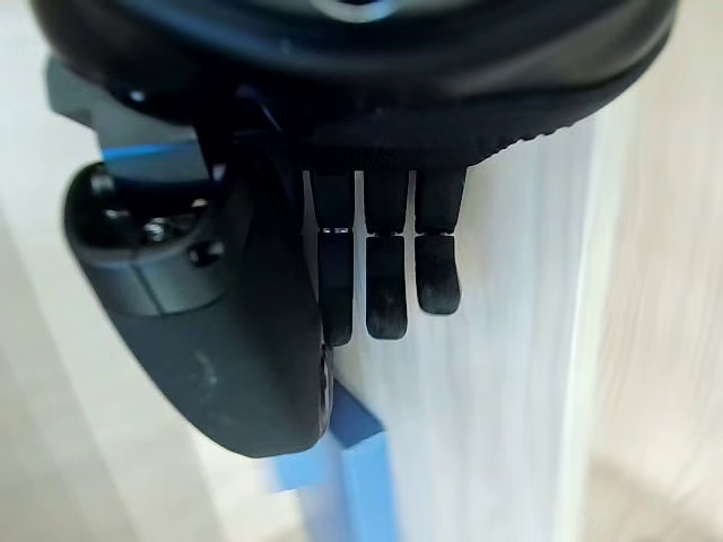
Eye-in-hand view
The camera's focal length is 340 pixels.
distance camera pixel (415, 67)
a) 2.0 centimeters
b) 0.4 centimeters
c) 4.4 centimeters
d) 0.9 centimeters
c

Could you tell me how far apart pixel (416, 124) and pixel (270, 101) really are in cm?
2.2 centimeters

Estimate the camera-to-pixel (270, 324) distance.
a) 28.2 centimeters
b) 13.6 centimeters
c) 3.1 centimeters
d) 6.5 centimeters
d

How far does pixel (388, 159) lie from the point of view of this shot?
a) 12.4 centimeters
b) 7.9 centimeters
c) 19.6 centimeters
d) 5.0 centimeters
b

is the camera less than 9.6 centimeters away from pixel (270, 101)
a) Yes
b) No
a

